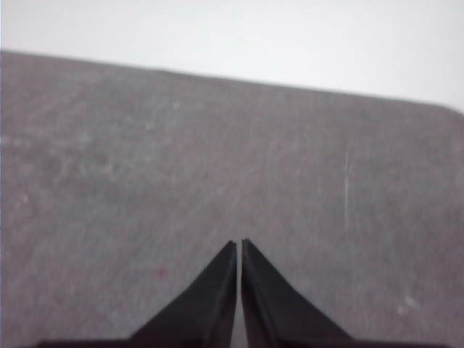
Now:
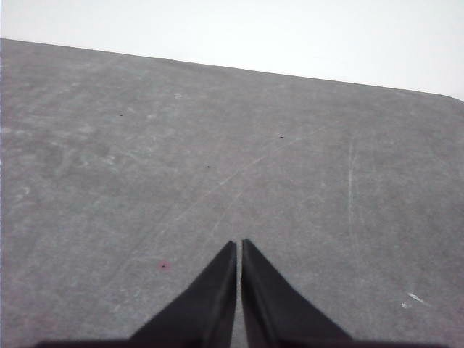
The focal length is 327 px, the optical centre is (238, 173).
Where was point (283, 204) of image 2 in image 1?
[280, 211]
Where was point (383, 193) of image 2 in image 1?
[379, 200]
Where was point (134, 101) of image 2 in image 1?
[132, 110]
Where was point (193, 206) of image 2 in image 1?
[190, 213]
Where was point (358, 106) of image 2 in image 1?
[354, 115]
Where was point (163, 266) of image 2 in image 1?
[161, 273]
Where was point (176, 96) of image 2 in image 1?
[174, 106]
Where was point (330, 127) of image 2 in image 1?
[327, 136]
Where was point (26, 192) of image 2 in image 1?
[24, 201]
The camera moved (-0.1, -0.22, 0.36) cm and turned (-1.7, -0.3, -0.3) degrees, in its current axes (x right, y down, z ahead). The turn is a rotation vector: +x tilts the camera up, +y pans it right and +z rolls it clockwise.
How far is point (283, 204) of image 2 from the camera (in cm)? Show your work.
In image 1: (280, 211)
Lens distortion: small
Corrected for the turn = (280, 211) rotated by (1.7, 0.3, 0.3) degrees = (281, 201)
Disparity in y = 201 − 204 = -3 px, too small to triangulate
Estimated depth ≈ 32.8 cm
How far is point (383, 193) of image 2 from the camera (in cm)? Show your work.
In image 1: (379, 200)
Lens distortion: small
Corrected for the turn = (379, 200) rotated by (1.7, 0.3, 0.3) degrees = (381, 191)
Disparity in x = 381 − 383 = -2 px, too small to triangulate
Estimated depth ≈ 36.2 cm
